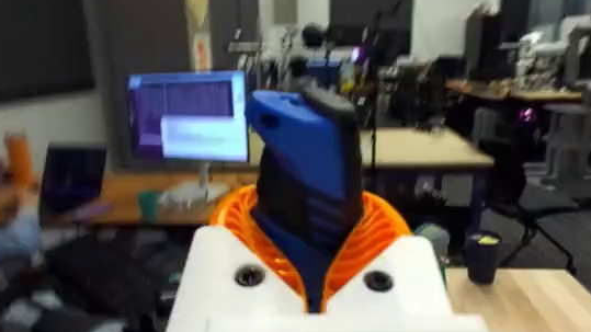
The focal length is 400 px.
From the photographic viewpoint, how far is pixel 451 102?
5.624 meters

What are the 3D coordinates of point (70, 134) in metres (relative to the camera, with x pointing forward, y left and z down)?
(3.059, 1.692, -0.241)

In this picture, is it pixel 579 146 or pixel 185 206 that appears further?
pixel 579 146

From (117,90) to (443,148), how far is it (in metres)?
2.598

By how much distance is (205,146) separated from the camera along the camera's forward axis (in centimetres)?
171.8

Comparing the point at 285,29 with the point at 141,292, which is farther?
the point at 285,29

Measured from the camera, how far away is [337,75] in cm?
528.1

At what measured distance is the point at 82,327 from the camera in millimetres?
468

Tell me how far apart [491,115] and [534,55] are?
1.030m

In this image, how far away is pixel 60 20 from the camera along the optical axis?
2.970 metres

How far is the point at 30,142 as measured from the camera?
2677 millimetres

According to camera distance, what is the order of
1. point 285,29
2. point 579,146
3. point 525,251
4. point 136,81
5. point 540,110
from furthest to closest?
point 285,29
point 540,110
point 579,146
point 525,251
point 136,81

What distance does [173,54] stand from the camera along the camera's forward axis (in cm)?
326.8

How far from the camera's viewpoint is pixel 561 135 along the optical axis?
12.189 feet

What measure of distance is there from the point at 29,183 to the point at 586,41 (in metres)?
5.073

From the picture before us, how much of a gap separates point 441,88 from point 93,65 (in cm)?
441.3

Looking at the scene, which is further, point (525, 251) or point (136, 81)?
point (525, 251)

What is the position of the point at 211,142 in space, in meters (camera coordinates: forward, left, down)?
(1.706, 0.357, -0.098)

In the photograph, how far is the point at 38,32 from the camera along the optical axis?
277.0 centimetres

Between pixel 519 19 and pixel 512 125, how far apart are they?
1686mm

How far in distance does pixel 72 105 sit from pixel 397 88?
4.273 meters

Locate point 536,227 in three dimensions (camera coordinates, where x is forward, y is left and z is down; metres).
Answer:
(2.435, -1.484, 0.378)

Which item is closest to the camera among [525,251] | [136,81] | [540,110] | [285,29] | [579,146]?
[136,81]
